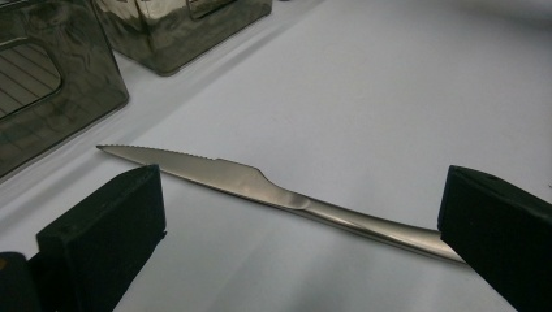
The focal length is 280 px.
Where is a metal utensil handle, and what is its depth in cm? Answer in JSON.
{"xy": [418, 239], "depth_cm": 14.3}
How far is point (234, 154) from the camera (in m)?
0.177
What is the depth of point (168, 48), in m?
0.206
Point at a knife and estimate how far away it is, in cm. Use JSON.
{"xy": [236, 178], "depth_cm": 16.3}
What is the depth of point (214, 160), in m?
0.168
